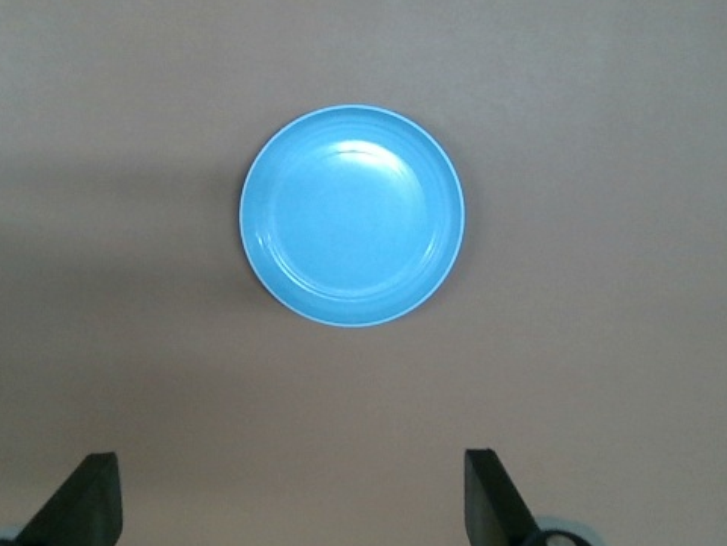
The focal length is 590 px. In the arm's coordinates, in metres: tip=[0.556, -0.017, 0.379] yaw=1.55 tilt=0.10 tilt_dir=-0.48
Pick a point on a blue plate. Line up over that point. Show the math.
Blue plate: at (353, 216)
Spot straight below the gripper: (333, 226)
Offset right in the image ≈ 0.019 m
Offset up in the image ≈ 0.009 m
Image right, in the arm's axes = (cos(yaw), sin(yaw)) = (cos(1.55), sin(1.55)) = (0.021, 1.000)
Image up, in the arm's axes = (-sin(yaw), cos(yaw)) = (-1.000, 0.021)
Move = offset right × image right + offset up × image up = 0.019 × (0.021, 1.000) + 0.009 × (-1.000, 0.021) = (-0.009, 0.019) m
Goal = tip + move = (0.556, -0.017) + (-0.009, 0.019) = (0.547, 0.002) m
Length of the move = √((-0.009)² + 0.019²) = 0.021 m
Lined up to begin with (within 0.02 m)? 0.021 ≥ 0.02, so no
